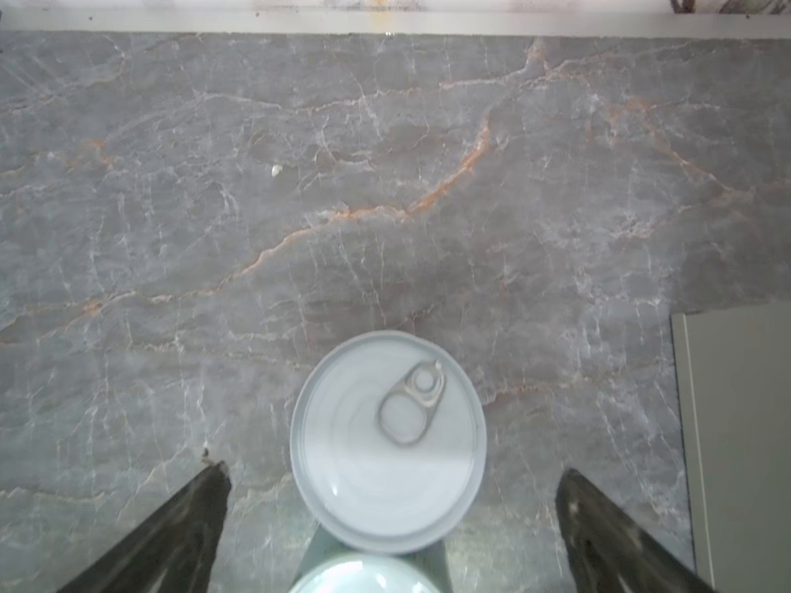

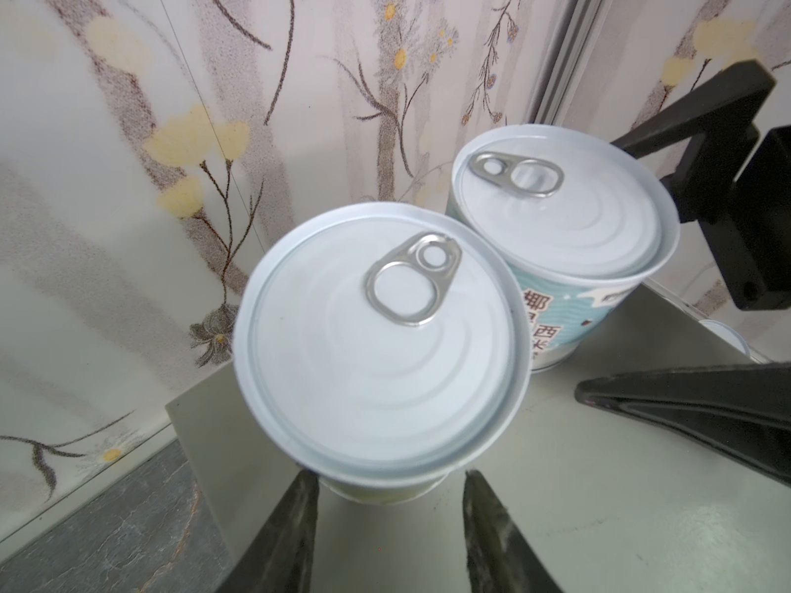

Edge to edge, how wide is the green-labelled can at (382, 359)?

About 2.9 in.

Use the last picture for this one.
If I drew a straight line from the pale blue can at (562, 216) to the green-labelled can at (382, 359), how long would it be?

About 3.0 in.

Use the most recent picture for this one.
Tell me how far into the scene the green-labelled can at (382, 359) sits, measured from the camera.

About 3.2 in.

